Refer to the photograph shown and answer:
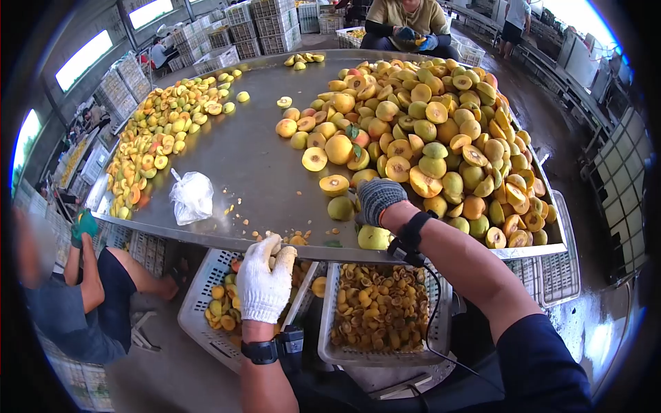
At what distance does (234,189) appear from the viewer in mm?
539

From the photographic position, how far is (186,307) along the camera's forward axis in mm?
512

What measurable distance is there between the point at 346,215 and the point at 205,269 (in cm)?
49.9

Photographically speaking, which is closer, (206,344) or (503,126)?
(503,126)

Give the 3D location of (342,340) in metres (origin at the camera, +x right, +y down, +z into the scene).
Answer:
(0.021, 0.432, 0.600)

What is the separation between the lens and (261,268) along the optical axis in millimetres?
279

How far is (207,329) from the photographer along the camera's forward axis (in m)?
0.57

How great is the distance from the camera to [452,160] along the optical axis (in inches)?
17.45

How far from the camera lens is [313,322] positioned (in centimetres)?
69.8

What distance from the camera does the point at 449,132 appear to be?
0.44 meters

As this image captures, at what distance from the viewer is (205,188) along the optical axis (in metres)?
0.50

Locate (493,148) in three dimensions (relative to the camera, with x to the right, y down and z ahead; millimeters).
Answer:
(370, -143, 382)

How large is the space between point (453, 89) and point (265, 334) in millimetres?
703

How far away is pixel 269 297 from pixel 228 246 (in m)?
0.21

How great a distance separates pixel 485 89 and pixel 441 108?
0.16 m

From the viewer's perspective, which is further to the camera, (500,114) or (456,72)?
(456,72)

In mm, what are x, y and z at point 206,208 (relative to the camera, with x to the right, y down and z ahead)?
(-328, -1, 466)

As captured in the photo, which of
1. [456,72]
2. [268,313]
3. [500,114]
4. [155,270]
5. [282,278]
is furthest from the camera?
[155,270]

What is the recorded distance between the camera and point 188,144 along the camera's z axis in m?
0.70

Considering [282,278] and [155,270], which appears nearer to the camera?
[282,278]

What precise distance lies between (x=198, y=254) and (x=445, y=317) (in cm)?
107.5

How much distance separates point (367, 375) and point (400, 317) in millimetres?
325

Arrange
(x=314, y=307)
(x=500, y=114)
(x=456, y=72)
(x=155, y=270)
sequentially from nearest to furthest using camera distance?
(x=500, y=114), (x=456, y=72), (x=314, y=307), (x=155, y=270)
